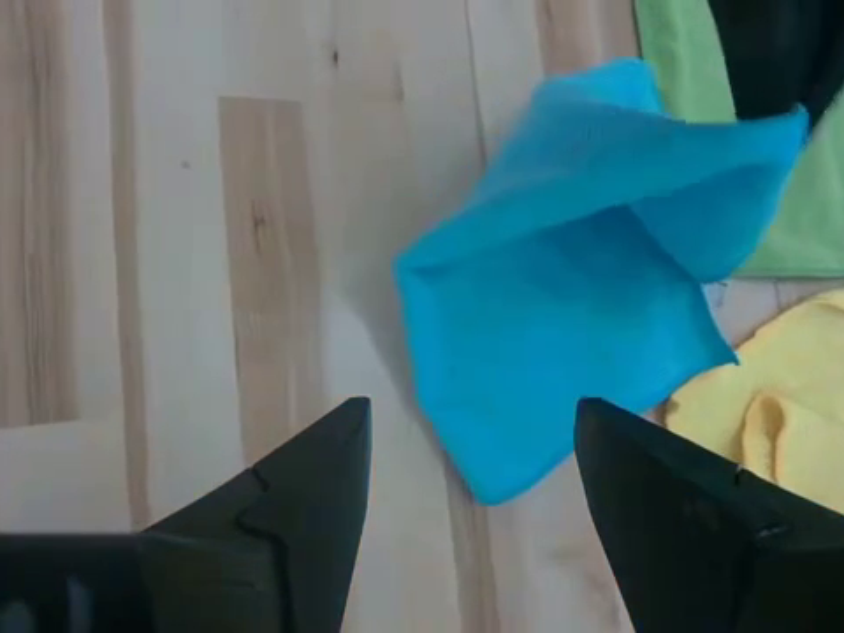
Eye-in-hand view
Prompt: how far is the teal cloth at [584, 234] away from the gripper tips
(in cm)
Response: 22.2 centimetres

